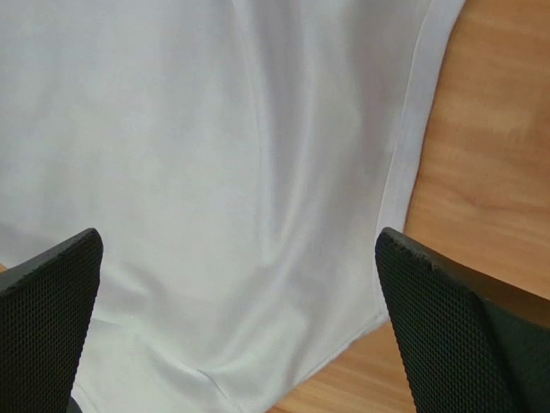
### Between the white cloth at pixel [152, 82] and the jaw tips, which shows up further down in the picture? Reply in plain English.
The jaw tips are further down in the picture.

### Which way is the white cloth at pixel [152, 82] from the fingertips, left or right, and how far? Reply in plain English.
Approximately 0.055 m left.

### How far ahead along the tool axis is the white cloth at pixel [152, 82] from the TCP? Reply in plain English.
Still 0.141 m.

